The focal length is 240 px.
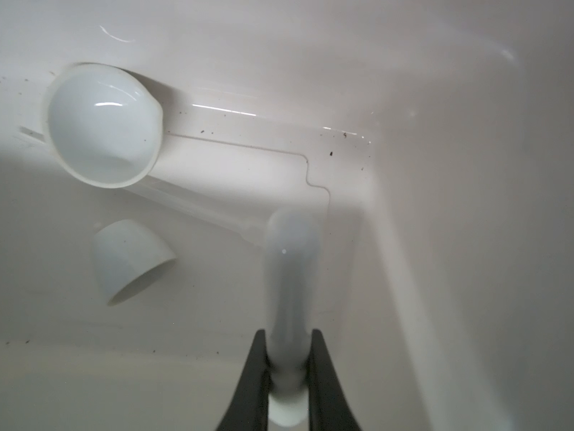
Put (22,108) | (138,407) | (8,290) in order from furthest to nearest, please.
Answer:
(138,407), (8,290), (22,108)

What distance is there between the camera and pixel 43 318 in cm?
18.3

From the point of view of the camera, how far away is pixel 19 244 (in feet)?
0.570

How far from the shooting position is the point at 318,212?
0.186 metres

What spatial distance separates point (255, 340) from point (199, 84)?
154mm

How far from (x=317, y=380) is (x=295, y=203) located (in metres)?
0.129

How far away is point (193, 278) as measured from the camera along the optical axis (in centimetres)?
18.7

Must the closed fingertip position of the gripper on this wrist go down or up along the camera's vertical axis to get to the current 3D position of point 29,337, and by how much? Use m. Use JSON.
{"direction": "down", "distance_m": 0.038}

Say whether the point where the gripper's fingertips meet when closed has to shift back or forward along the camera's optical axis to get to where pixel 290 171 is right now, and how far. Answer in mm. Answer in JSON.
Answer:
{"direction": "forward", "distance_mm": 83}

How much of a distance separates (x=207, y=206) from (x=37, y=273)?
13.0cm

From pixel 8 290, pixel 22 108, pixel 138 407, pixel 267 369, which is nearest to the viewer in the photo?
pixel 267 369

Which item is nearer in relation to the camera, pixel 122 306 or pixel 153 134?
pixel 153 134

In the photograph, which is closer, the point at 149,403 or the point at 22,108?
the point at 22,108

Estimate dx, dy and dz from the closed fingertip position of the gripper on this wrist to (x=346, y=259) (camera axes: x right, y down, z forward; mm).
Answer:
(48, -14, 99)

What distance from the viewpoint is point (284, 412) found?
2.63 inches

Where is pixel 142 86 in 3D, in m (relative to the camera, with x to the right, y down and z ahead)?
(-0.093, -0.078, 0.154)

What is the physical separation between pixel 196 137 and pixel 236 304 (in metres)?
0.122

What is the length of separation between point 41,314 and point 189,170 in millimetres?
150

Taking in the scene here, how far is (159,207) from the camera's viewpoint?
0.176m

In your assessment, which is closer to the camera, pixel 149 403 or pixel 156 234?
pixel 156 234

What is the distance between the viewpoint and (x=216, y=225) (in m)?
0.181

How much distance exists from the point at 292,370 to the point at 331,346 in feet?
0.499

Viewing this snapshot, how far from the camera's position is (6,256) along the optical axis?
0.174m

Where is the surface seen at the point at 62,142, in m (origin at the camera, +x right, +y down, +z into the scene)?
(-0.150, -0.046, 0.162)

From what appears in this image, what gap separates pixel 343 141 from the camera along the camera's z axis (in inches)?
7.01

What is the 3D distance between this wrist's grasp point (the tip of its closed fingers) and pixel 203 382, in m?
0.149

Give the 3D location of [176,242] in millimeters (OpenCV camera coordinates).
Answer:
(-82, 19, 182)
